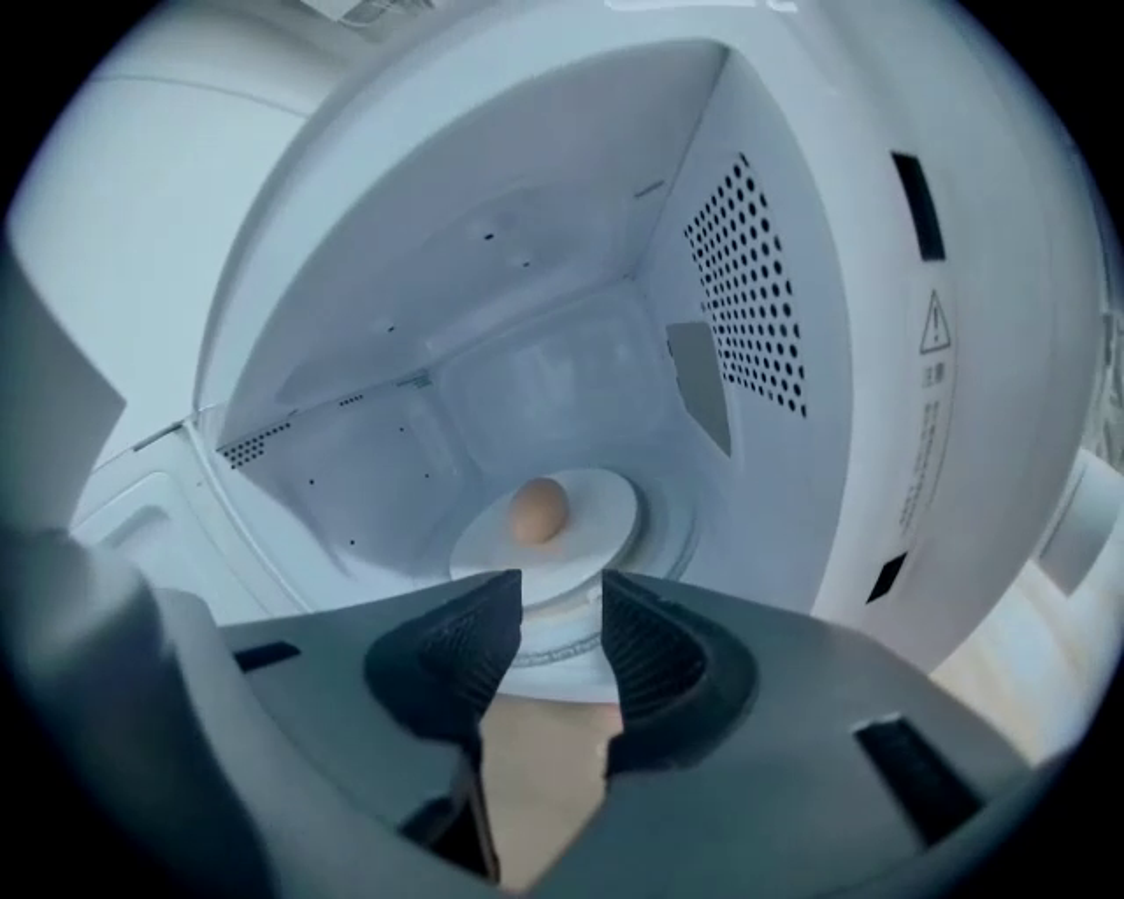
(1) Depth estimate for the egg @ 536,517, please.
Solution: About 0.174m.
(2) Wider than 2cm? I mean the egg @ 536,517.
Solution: Yes.
